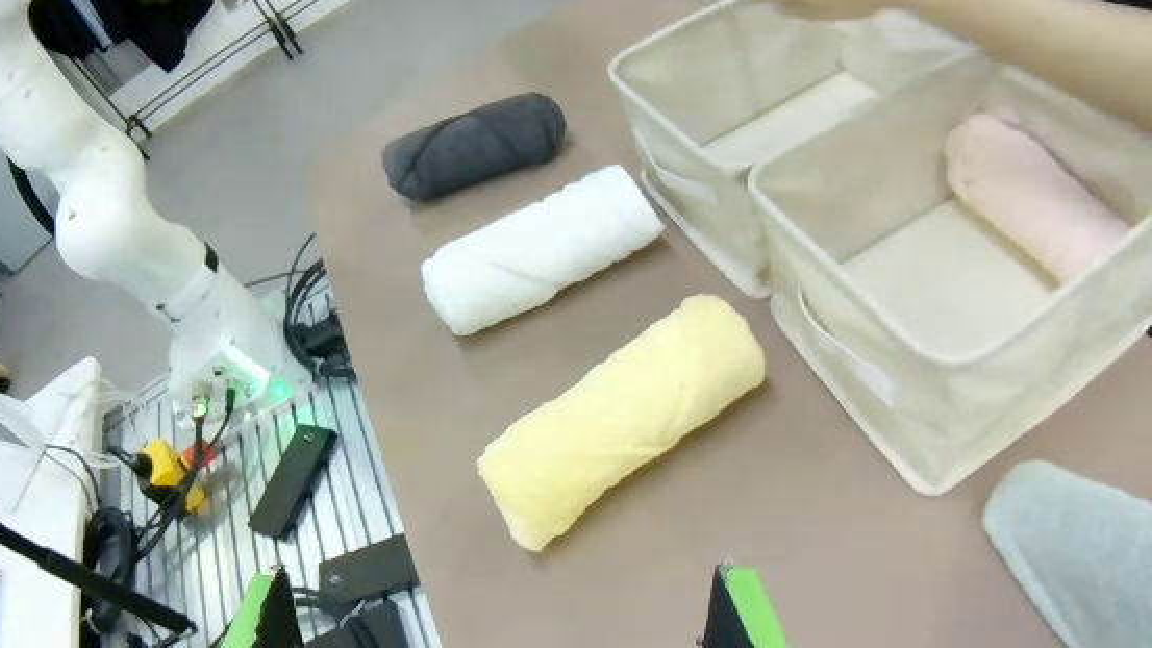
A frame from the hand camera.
With respect to the yellow roll near (696, 359), is the white roll near (507, 269) on the right or the left as seen in the photo? left
Which horizontal direction does the pink roll near (1007, 178) take toward the yellow roll near (696, 359) in this image, right or left? left
is the pink roll near (1007, 178) down or up from the yellow roll near (696, 359) in the photo? one word answer up
Is the width of the yellow roll near (696, 359) shorter than 19 cm? (Y/N) Y
is a 4.8 cm opening between the fingers too small for the white roll near (507, 269)? (Y/N) Y
